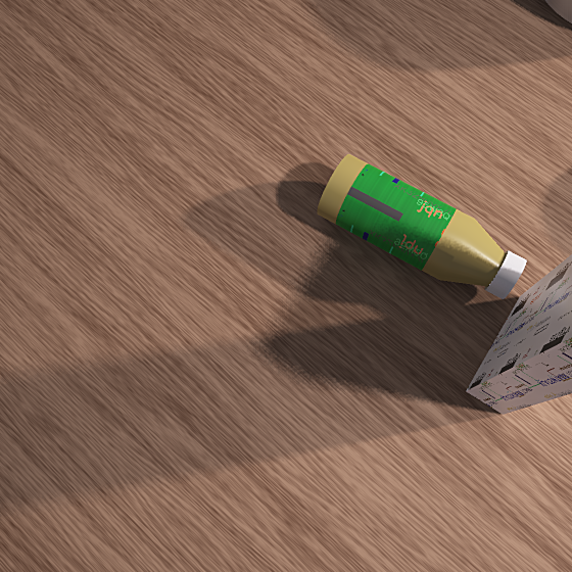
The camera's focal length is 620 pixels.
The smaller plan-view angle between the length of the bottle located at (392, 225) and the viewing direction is 57 degrees.
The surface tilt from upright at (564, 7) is 23 degrees.
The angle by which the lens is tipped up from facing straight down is 17 degrees.
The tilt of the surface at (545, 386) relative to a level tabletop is 90 degrees.
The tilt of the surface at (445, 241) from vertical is 68 degrees.
